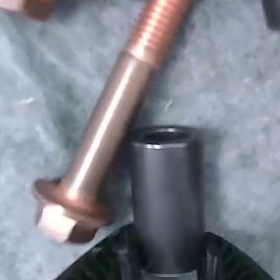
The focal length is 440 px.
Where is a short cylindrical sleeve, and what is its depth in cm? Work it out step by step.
Position in the image: (166, 188)
Endpoints: (164, 126), (170, 277)
Apparent size = √((170 - 164)² + (277 - 126)²) = 151 px
True size ≈ 3.9 cm
Depth = focal length · true size / apparent size = 440 · 3.9 / 151 = 11.4 cm
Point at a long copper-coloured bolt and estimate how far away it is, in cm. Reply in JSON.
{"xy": [126, 104], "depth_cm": 10.3}
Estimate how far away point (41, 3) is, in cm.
9.2
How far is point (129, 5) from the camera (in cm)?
10.3
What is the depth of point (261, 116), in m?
0.115
